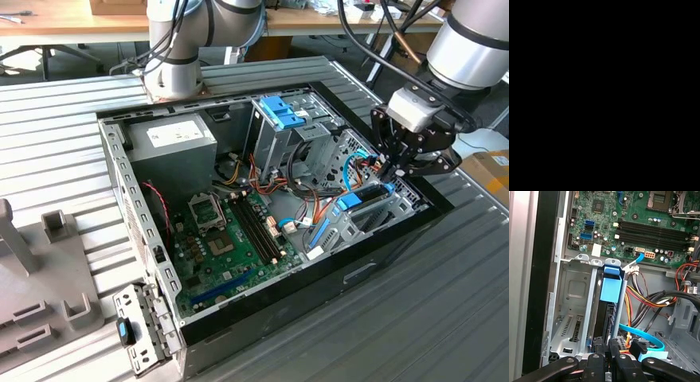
Could you estimate how far the surface at (567, 224) is from the camera? Round it.
Answer:
29 cm.
Give me the range from the camera to the surface at (558, 246). Round it.
Answer:
16 cm.
For the log: distance between the surface at (682, 244) and the surface at (536, 342)? Round it.
Answer:
31 cm.
depth from camera for the surface at (682, 244)
Round it.
Answer:
32 cm.
I want to know how far the surface at (645, 211) is from the surface at (567, 224). Round it.
Answer:
15 cm.
Which of the surface at (587, 326) and the surface at (645, 211) is at the front, depth-wise?
Answer:
The surface at (587, 326).
In this image, is the surface at (536, 342) over 10 cm away from the camera? Return a boolean.
Answer:
True
Estimate how far from the lens the surface at (667, 303) is. Round it.
Answer:
29 cm.
